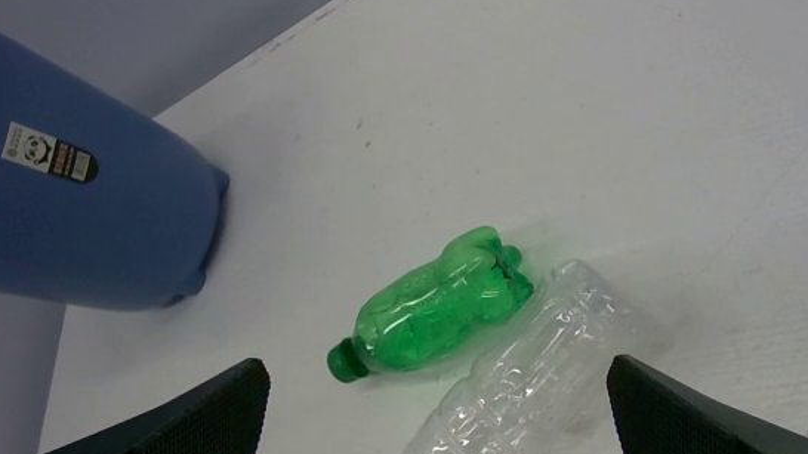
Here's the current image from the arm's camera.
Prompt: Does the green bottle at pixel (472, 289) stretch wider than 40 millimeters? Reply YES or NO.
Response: YES

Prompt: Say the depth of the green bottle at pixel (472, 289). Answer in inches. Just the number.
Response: 14.0

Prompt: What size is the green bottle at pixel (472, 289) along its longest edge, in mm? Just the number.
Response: 157

